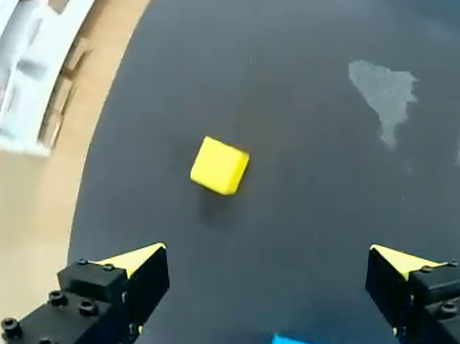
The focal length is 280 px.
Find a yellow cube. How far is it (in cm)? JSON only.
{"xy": [220, 163], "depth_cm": 19.3}
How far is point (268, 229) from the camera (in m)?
0.211
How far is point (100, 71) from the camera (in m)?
1.102
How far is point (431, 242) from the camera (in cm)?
19.0
